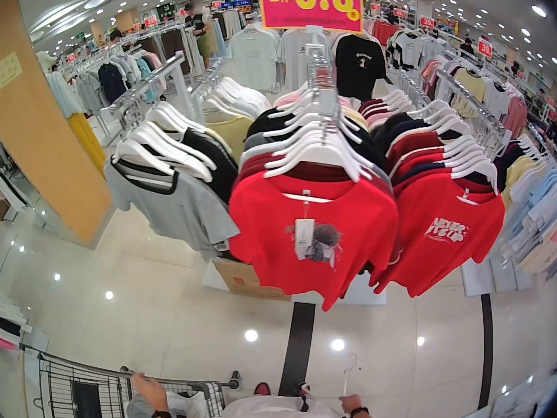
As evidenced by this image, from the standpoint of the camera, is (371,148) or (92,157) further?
(92,157)

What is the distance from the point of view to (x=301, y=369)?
3.868 ft

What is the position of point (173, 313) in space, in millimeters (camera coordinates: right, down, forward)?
(-670, 698, 1334)

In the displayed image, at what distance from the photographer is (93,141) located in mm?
1525

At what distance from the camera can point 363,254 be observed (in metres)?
0.58

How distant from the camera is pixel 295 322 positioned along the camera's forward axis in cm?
134.5

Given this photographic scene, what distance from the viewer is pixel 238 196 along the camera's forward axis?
0.54 m

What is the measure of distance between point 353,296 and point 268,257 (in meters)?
0.91

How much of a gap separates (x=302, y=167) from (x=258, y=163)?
101 mm

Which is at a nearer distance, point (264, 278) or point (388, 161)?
point (388, 161)

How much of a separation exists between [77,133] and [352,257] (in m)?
2.17

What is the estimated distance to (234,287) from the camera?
1283 mm

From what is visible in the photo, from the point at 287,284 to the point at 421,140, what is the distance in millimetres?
669

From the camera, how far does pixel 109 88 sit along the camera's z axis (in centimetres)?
177.7

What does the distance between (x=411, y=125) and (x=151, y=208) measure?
0.89 m

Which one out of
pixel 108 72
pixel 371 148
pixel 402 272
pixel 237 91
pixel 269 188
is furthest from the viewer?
pixel 108 72

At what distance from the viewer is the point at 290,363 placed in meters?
1.19

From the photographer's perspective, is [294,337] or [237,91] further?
[294,337]

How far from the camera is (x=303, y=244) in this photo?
2.136 ft

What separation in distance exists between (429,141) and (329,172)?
0.34 meters

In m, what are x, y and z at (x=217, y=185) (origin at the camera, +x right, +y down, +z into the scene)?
(-0.163, -0.064, 0.619)

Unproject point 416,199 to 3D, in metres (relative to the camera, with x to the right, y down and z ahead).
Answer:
(0.362, -0.024, 0.538)

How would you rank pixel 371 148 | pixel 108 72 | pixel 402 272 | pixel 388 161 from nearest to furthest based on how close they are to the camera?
pixel 371 148, pixel 388 161, pixel 402 272, pixel 108 72
